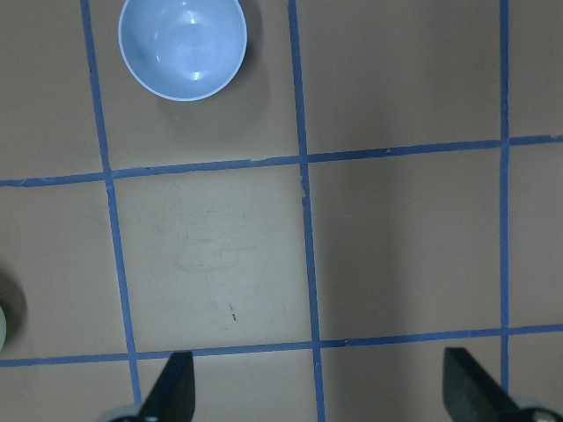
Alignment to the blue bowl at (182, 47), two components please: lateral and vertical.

13.2 cm left, 21.1 cm up

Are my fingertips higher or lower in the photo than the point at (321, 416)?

higher

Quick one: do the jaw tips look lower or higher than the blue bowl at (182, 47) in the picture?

lower

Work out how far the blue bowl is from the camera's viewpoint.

47.1 cm

